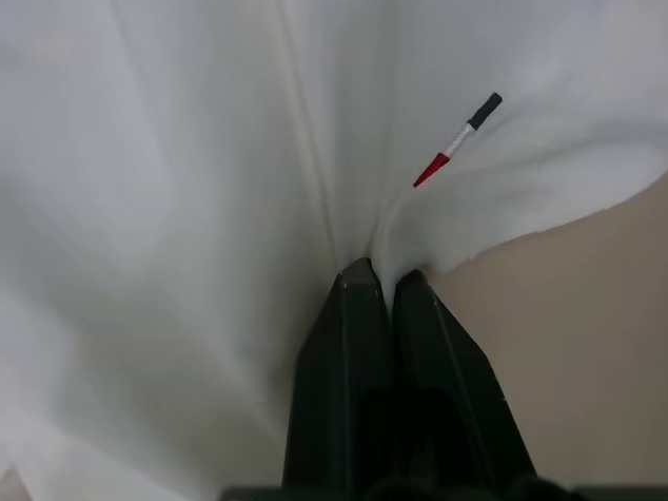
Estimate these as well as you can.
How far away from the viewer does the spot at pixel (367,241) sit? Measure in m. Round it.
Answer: 0.09
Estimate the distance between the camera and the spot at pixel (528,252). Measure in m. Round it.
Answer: 0.09
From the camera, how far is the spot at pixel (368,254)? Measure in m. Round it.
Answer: 0.08
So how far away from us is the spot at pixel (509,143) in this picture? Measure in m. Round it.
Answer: 0.09
